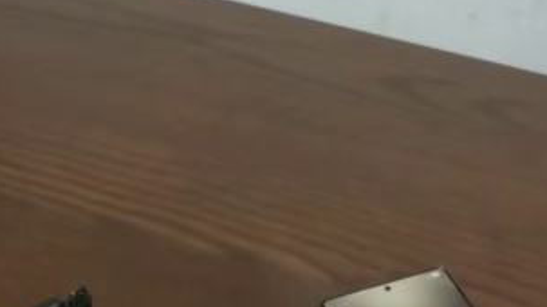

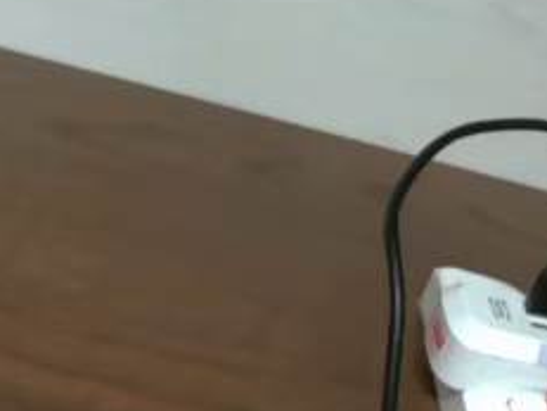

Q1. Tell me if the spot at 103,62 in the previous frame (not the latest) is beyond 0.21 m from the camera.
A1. Yes

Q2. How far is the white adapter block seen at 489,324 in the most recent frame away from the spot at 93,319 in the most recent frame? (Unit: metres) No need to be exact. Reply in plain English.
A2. Around 0.18 m.

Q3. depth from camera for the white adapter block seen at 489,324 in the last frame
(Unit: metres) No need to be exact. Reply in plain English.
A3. About 0.34 m.

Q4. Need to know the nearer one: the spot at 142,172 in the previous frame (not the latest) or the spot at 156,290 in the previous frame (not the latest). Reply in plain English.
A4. It looks like the spot at 156,290 in the previous frame (not the latest) is nearer.

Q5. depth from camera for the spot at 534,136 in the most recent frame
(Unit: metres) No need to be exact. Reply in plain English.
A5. Somewhere near 0.62 m.

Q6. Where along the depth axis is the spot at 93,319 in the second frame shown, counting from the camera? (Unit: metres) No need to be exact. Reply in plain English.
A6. 0.37 m.

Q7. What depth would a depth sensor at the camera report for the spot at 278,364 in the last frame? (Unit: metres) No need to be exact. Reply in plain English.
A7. Somewhere near 0.37 m.

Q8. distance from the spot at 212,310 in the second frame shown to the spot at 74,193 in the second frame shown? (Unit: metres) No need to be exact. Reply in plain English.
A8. Just about 0.12 m.

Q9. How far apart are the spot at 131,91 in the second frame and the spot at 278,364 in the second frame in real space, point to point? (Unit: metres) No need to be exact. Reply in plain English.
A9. About 0.31 m, straight-line.

